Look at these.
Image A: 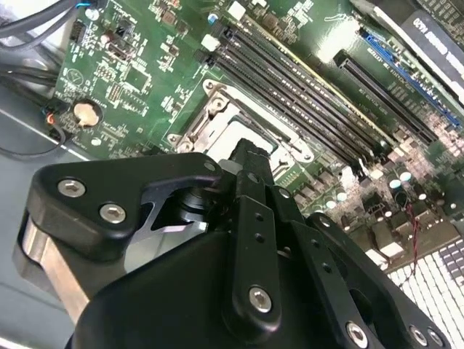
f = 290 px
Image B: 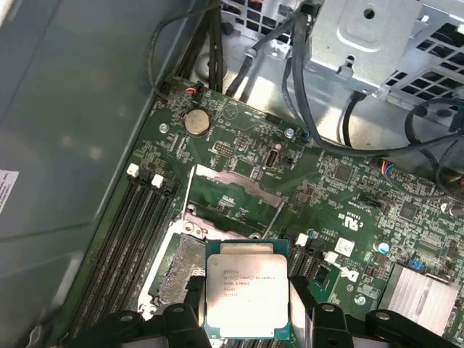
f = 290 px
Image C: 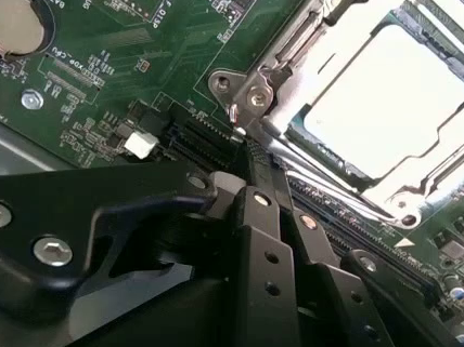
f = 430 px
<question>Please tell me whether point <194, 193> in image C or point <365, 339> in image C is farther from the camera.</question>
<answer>I'd go with point <194, 193> in image C.</answer>
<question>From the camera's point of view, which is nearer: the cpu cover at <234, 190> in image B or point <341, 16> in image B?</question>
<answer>Point <341, 16> in image B, it seems.</answer>
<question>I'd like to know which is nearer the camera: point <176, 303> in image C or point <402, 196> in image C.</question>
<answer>Point <176, 303> in image C is closest.</answer>
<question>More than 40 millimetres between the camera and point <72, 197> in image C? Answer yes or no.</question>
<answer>yes</answer>
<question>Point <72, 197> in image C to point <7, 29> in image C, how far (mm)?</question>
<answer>My estimate is 86 millimetres.</answer>
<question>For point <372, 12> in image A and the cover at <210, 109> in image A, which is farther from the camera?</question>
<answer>The cover at <210, 109> in image A is more distant.</answer>
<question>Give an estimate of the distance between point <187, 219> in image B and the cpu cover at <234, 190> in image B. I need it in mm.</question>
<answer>Around 43 millimetres.</answer>
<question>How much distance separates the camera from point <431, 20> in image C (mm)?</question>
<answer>Roughly 133 millimetres from the viewpoint.</answer>
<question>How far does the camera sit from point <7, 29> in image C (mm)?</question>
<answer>Its depth is about 139 millimetres.</answer>
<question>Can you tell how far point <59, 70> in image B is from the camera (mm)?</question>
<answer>Around 127 millimetres.</answer>
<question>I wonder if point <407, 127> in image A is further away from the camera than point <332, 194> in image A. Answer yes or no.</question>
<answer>no</answer>
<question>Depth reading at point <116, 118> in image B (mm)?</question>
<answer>The camera is 195 millimetres from point <116, 118> in image B.</answer>
